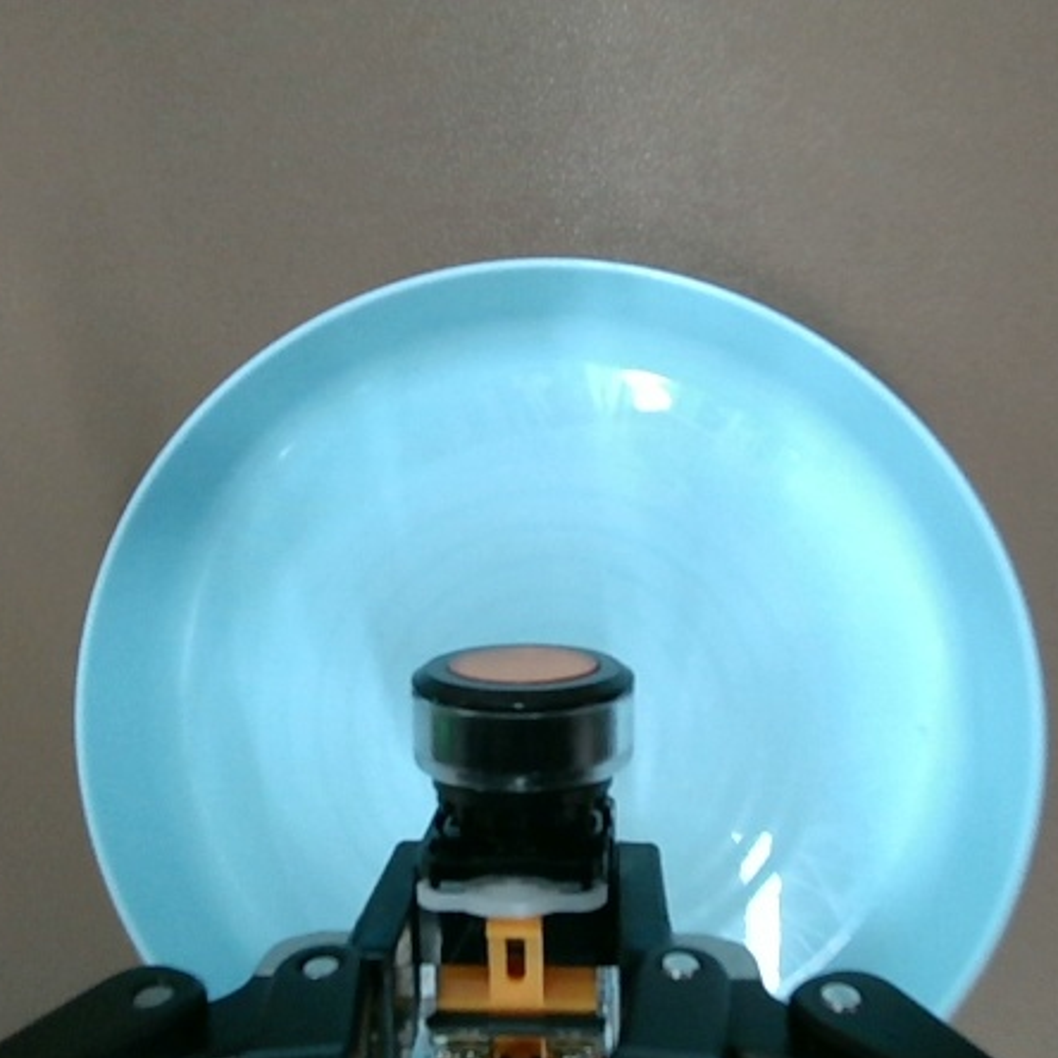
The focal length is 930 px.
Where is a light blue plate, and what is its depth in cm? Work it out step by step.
Pixel: (577, 451)
Opposite edges: (89, 618), (1032, 643)
Size in the image = sqrt((1032 - 89)**2 + (643 - 618)**2) = 943 px
Physical size ~ 17.7 cm
Distance from the camera = focal length * physical size / size in the image = 930 * 17.7 / 943 = 17.5 cm
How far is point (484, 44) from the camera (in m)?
0.176
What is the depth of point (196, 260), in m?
0.184
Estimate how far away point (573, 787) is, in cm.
13.7
